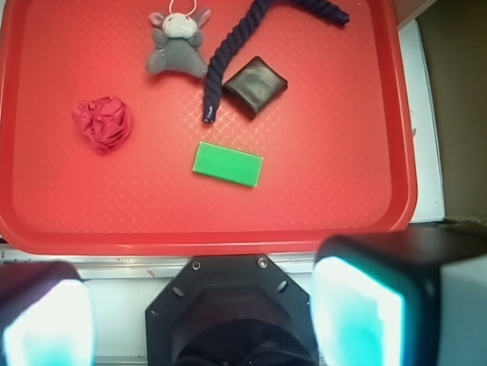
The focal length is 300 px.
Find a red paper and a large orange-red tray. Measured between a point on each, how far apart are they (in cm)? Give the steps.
Red paper: at (104, 123), depth ≈ 25.9 cm
Large orange-red tray: at (29, 208), depth ≈ 27.5 cm
Difference in the image plane ≈ 10.9 cm
Depth difference = 27.5 - 25.9 = 1.6 cm
Straight-line distance = √(difference in the image plane² + depth difference²) = √(10.9² + 1.6²) = 11.0 cm
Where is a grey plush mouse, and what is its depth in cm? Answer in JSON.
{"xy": [176, 43], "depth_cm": 26.5}
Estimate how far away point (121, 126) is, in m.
0.264
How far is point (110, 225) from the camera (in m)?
0.275
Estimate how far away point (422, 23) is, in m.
0.318
